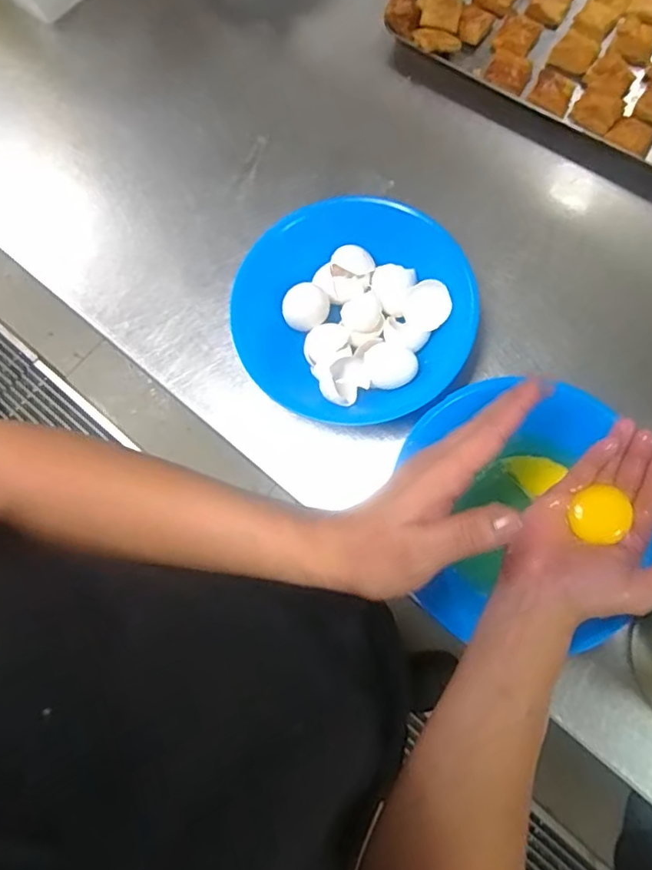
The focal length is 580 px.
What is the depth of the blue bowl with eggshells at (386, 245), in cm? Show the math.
Edge pixels: (229, 310), (480, 310)
Real span ~ 23.6 cm
Apparent span = 480 - 229 = 251 px
Depth = focal length * real span / apparent span = 580 * 23.6 / 251 = 54.5 cm
